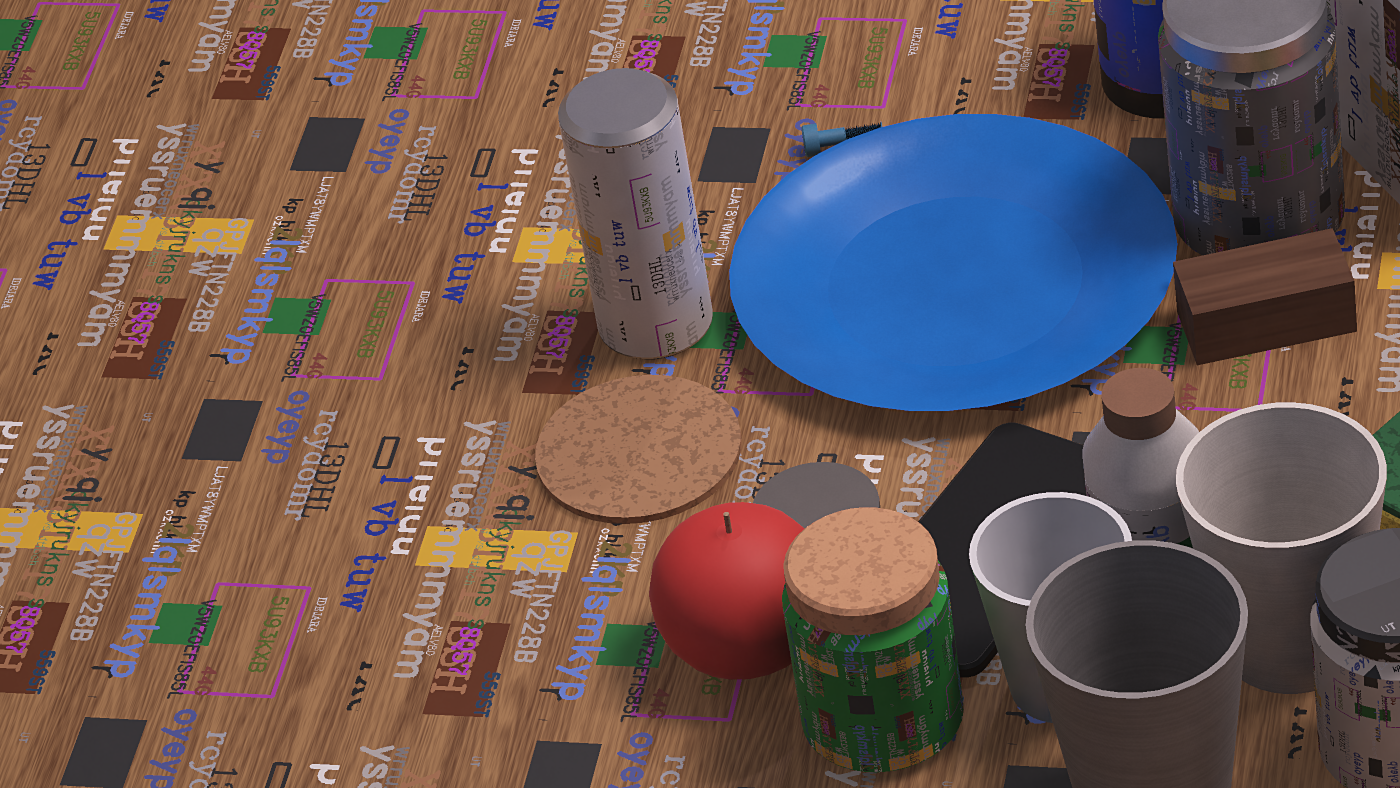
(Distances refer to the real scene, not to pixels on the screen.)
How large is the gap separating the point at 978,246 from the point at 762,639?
0.297 metres

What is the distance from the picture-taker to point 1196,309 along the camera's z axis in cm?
226.3

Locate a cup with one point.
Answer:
(1280, 519)

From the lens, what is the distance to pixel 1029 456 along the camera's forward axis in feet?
7.348

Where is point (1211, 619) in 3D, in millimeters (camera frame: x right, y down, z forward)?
(205, 90, 2053)

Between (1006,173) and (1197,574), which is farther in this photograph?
(1006,173)

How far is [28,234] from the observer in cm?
245.3

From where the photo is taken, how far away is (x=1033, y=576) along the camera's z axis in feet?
7.016

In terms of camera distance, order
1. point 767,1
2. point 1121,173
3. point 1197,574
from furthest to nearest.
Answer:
point 767,1, point 1121,173, point 1197,574

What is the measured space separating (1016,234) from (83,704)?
0.482m

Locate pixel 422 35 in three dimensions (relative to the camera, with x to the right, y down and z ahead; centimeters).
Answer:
(-13.7, -17.7, 252.8)

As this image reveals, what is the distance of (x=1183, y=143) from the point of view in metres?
2.288

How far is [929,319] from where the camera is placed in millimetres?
2320

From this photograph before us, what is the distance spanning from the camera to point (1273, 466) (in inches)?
83.81

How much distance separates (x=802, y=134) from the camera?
2.412 meters

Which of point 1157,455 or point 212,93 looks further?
point 212,93

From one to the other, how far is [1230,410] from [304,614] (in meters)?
0.416

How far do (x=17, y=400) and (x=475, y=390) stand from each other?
0.707ft
